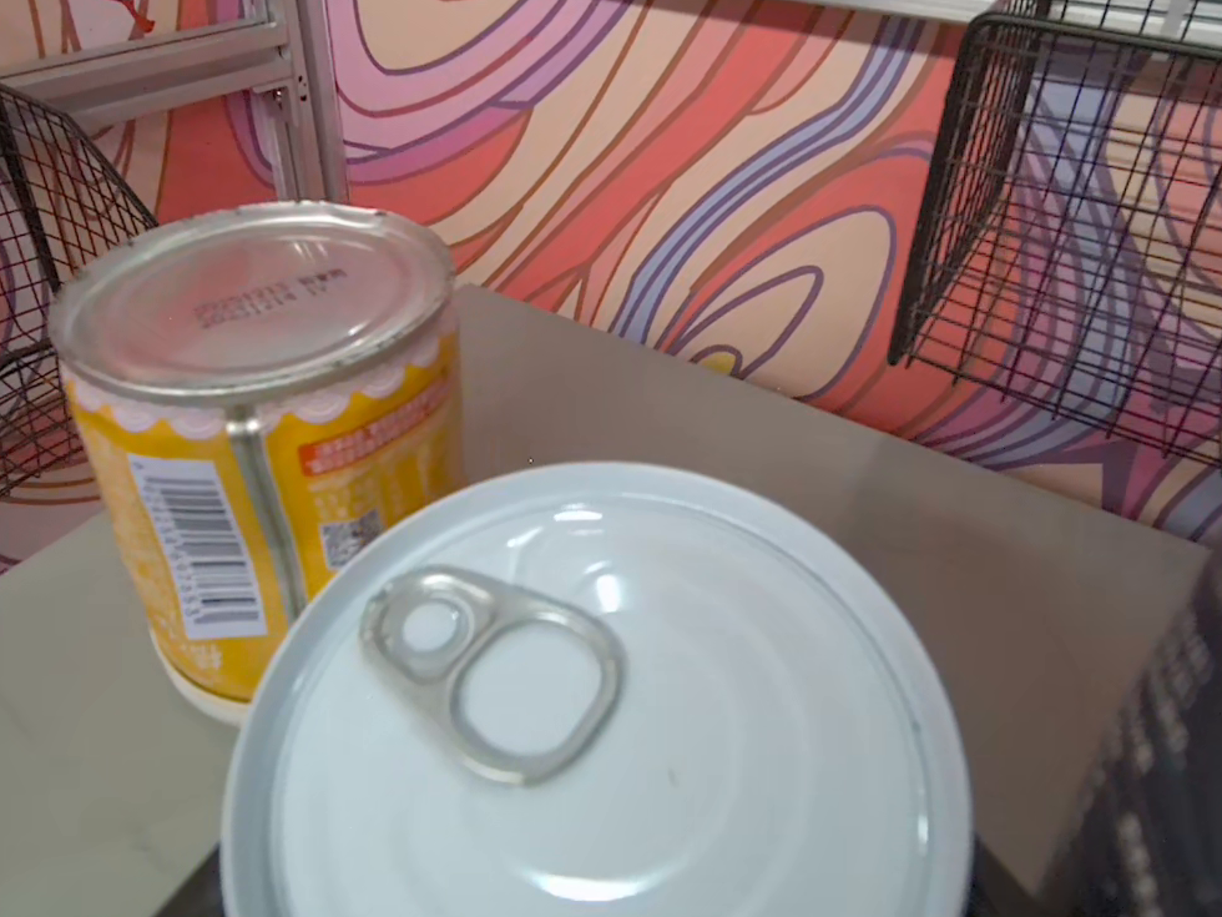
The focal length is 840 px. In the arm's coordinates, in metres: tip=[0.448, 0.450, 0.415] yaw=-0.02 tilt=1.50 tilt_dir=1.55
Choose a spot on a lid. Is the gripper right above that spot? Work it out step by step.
Lid: at (601, 799)
Going straight down, the gripper lands at: (588, 861)
Gap right in the picture ≈ 0.001 m
Gap up in the picture ≈ -0.001 m
Picture right, in the arm's axes = (cos(yaw), sin(yaw)) = (cos(-0.02), sin(-0.02)) = (1.000, -0.020)
Picture up, in the arm's axes = (-sin(yaw), cos(yaw)) = (0.020, 1.000)
Move = gap right × picture right + gap up × picture up = 0.001 × (1.000, -0.020) + (-0.001) × (0.020, 1.000) = (0.001, -0.001) m
Goal = tip + move = (0.448, 0.450) + (0.001, -0.001) = (0.449, 0.449) m
Distance to move = √(0.001² + (-0.001)²) = 0.001 m
Lined up (within 0.02 m)? 0.001 < 0.02, so yes
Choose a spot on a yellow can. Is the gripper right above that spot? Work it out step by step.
Yellow can: at (252, 341)
Going straight down, the gripper lands at: (588, 861)
Gap right in the picture ≈ -0.053 m
Gap up in the picture ≈ 0.062 m
Picture right, in the arm's axes = (cos(yaw), sin(yaw)) = (cos(-0.02), sin(-0.02)) = (1.000, -0.020)
Picture up, in the arm's axes = (-sin(yaw), cos(yaw)) = (0.020, 1.000)
Move = gap right × picture right + gap up × picture up = -0.053 × (1.000, -0.020) + 0.062 × (0.020, 1.000) = (-0.052, 0.063) m
Goal = tip + move = (0.448, 0.450) + (-0.052, 0.063) = (0.396, 0.513) m
Distance to move = √((-0.052)² + 0.063²) = 0.082 m
Lined up (within 0.02 m)? 0.082 ≥ 0.02, so no
